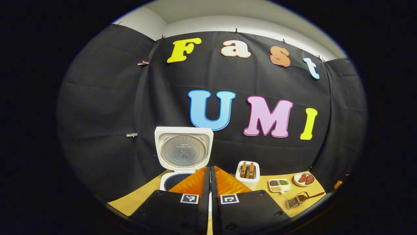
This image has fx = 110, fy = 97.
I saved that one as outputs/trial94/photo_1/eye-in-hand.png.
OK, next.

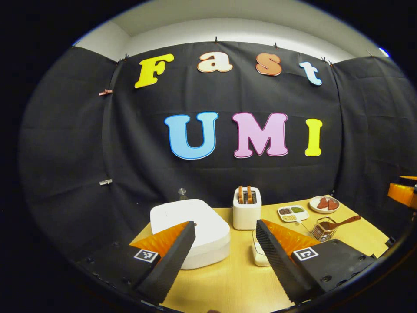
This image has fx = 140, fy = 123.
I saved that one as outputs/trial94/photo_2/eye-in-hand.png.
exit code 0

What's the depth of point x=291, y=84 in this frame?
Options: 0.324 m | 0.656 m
0.656 m
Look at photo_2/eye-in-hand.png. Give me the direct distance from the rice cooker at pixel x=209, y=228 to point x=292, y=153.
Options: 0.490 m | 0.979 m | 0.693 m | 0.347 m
0.693 m
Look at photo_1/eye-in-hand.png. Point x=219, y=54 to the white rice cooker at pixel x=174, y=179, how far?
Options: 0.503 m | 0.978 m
0.978 m
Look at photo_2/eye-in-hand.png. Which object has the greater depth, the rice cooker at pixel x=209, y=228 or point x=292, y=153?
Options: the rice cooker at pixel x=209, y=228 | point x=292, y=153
point x=292, y=153
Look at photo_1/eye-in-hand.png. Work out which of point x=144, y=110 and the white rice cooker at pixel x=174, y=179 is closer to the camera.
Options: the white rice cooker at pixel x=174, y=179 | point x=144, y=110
the white rice cooker at pixel x=174, y=179
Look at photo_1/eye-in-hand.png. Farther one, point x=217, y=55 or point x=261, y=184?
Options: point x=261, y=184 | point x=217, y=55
point x=217, y=55
